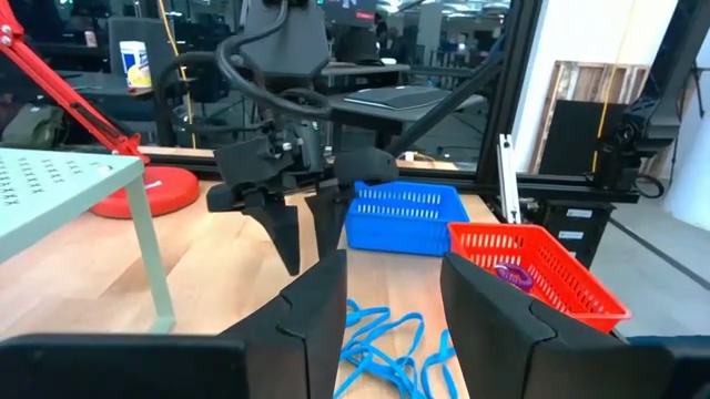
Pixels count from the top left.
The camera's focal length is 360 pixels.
Relative to the camera, the point at (x=640, y=71) sits at a depth of 2716 millimetres.
The point at (x=423, y=345) is at a depth of 320 millimetres.
Seen from the camera, the point at (x=280, y=85) lies at a depth of 266 millimetres.
The point at (x=444, y=141) appears at a camera distance of 3620 millimetres.
